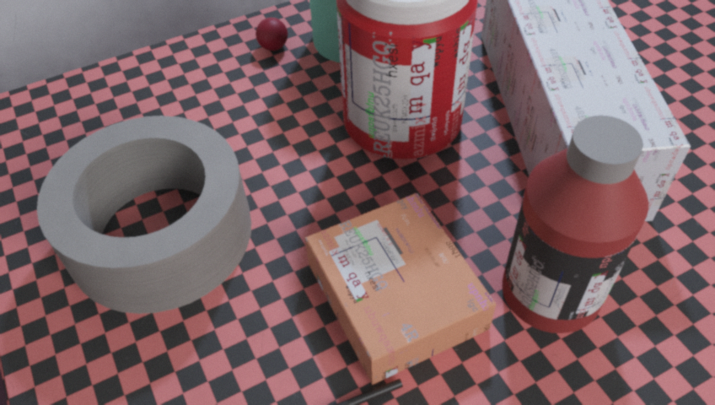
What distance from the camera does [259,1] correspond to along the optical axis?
925 mm

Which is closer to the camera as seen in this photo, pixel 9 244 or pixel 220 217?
pixel 220 217

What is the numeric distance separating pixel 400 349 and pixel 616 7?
381mm

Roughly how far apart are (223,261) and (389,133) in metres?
0.135

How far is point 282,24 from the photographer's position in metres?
0.524

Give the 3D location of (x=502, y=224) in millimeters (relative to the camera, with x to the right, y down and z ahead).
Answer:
(91, 14, 420)

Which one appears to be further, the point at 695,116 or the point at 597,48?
the point at 695,116

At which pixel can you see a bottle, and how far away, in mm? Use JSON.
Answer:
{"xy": [576, 227], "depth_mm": 304}

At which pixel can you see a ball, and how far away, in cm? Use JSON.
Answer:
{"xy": [271, 34], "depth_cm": 51.7}

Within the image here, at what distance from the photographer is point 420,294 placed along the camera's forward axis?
0.356 meters

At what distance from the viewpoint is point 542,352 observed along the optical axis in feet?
1.196

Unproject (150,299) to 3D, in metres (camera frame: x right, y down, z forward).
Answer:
(-0.117, 0.054, 0.375)

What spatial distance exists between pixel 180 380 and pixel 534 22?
313 millimetres

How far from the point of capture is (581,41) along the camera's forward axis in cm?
42.5

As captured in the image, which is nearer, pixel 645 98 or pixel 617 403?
pixel 617 403

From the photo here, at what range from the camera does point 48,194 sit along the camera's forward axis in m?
0.383

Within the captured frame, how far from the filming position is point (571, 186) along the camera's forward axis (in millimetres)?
302

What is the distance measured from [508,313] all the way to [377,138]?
5.59 inches

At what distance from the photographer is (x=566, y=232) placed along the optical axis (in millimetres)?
307

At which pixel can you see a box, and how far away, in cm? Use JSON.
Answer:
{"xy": [577, 81], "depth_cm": 40.1}
